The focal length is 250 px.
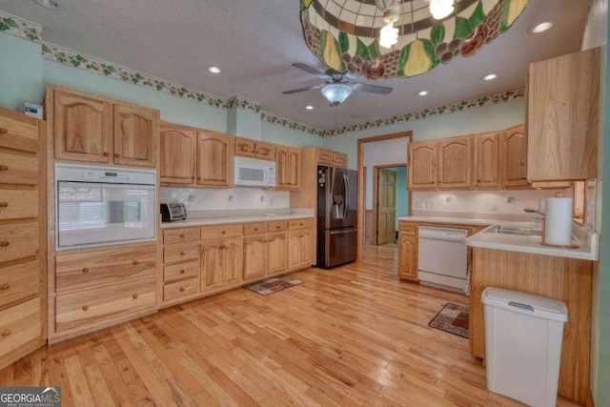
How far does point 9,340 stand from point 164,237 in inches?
47.5

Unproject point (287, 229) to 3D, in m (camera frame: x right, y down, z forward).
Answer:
(-0.27, 0.40, 3.88)

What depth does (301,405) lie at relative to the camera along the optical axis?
145cm

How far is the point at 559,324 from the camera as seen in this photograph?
1378mm

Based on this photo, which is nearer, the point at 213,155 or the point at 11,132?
the point at 11,132

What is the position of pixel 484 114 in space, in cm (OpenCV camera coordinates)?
(258, -127, 362)

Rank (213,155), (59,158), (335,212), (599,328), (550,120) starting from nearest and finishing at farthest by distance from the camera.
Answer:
1. (599,328)
2. (550,120)
3. (59,158)
4. (213,155)
5. (335,212)

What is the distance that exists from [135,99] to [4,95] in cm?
108

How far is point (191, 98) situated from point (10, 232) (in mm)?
2418

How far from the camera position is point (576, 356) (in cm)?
148

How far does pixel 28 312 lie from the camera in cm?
184

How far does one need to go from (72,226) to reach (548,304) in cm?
341

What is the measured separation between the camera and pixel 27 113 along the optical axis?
1942mm

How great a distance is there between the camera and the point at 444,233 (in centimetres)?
327

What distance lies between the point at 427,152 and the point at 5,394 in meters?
4.69

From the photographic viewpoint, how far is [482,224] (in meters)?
3.04

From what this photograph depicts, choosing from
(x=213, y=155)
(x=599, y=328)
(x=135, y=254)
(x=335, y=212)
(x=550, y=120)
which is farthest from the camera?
(x=335, y=212)

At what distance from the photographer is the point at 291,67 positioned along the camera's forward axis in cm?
286

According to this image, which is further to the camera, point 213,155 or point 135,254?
point 213,155

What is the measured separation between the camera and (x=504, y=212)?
3.46 m

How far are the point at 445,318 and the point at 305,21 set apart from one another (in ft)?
9.22

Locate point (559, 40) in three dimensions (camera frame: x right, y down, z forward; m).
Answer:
(2.30, -1.48, 2.28)

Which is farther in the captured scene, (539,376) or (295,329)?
(295,329)
